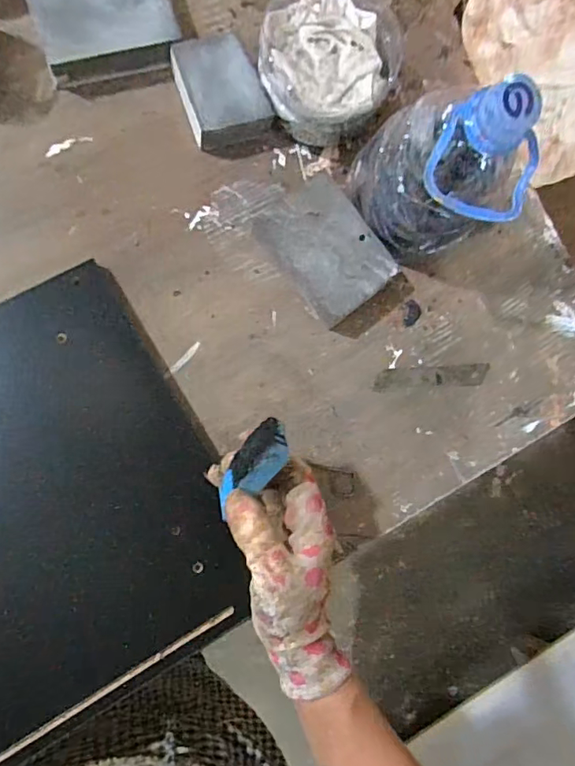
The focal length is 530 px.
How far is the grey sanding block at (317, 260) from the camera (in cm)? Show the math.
Edges: (283, 189), (372, 301)
Real span ~ 11.1 cm
Span in pixels = sqrt((372 - 283)**2 + (301 - 189)**2) = 143 px
Distance from the camera = focal length * real span / span in pixels = 530 * 11.1 / 143 = 41.1 cm
